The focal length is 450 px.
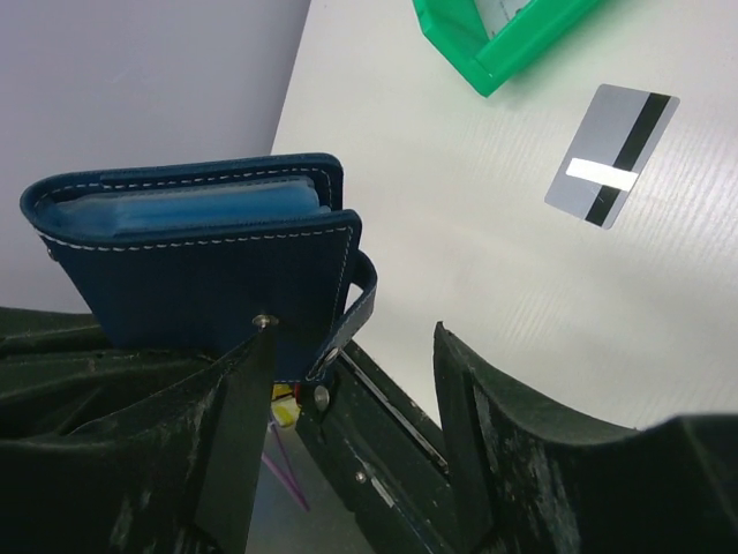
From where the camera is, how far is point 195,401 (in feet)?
0.289

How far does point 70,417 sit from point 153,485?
0.116 m

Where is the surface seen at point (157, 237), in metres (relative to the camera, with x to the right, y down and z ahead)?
(-0.048, -0.009, 0.101)

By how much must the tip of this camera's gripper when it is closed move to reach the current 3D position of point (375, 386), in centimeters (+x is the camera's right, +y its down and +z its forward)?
(0.9, 8.9, 31.4)

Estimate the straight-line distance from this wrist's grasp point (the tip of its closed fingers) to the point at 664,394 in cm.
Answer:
21.2

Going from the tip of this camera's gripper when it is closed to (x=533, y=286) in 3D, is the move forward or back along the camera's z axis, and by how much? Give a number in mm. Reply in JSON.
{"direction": "forward", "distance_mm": 181}

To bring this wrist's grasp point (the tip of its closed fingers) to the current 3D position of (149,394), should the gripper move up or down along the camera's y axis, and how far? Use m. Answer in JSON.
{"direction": "down", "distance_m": 0.021}

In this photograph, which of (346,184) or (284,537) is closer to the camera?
(346,184)

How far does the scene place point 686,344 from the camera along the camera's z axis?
253 millimetres

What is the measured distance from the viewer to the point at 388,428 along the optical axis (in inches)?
17.43

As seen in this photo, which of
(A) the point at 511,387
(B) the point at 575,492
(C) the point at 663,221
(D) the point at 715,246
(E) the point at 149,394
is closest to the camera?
(B) the point at 575,492

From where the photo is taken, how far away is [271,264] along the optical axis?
11.6 cm

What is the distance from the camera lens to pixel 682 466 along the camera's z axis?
3.5cm

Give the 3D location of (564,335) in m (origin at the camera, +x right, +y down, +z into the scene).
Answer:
(0.132, 0.038, 0.309)

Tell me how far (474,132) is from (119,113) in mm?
496

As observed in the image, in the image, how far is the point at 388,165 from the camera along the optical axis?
1.543 ft

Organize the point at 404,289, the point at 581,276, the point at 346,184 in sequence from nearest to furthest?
the point at 581,276 < the point at 404,289 < the point at 346,184

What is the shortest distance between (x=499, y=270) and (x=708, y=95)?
16.7 centimetres

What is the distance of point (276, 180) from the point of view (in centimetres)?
10.9

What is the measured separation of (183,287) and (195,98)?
630 mm

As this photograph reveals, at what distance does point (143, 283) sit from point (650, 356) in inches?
10.80

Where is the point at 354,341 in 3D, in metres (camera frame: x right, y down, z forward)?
(-0.019, 0.067, 0.493)

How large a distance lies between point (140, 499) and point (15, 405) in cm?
11.5

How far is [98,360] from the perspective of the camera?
0.146 metres

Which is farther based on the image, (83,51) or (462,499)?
(83,51)

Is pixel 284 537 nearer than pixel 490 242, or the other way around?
pixel 490 242

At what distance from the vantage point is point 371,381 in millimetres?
469
